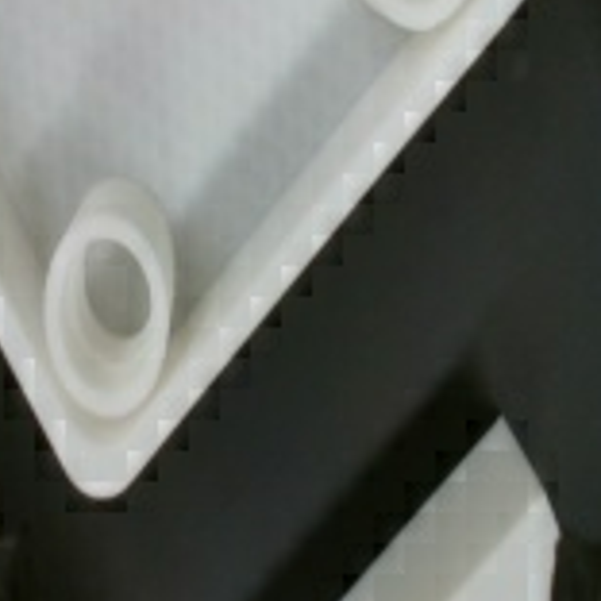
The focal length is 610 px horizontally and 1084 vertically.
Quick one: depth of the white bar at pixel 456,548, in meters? 0.198 meters
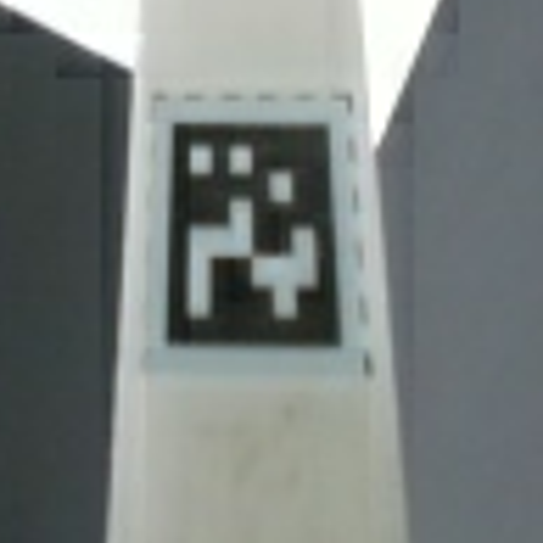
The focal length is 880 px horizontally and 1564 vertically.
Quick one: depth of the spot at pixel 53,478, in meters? 0.303 meters
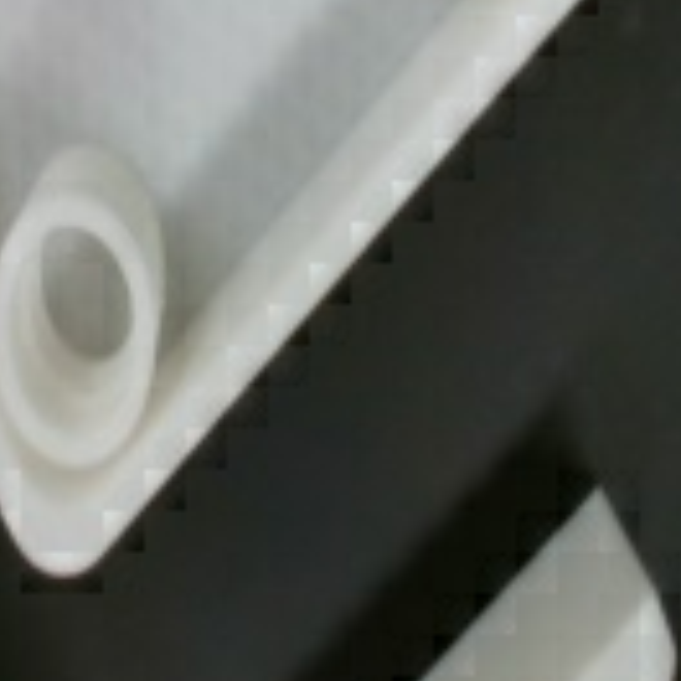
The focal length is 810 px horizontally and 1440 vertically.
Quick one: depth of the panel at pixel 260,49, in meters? 0.182 meters
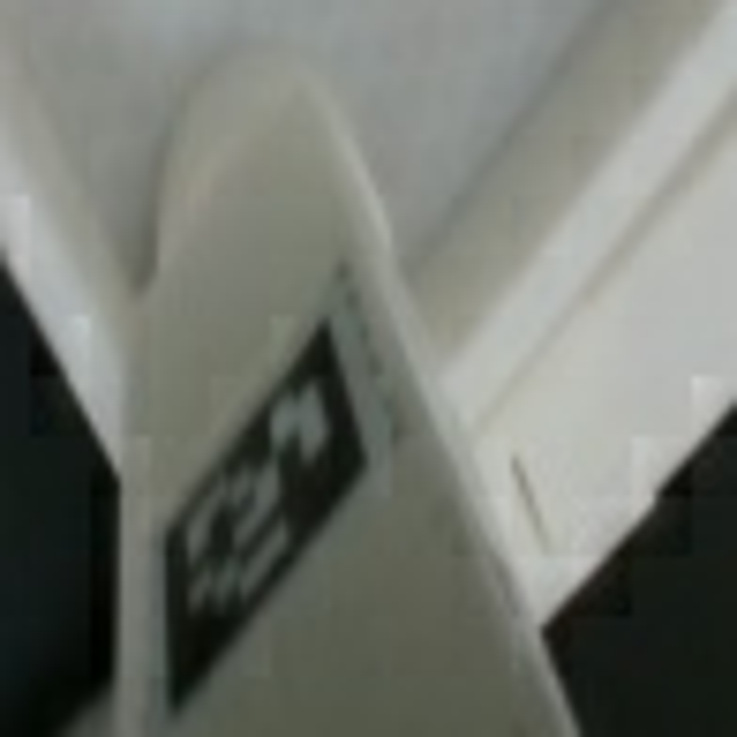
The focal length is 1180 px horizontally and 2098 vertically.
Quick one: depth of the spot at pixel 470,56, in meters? 0.189 meters
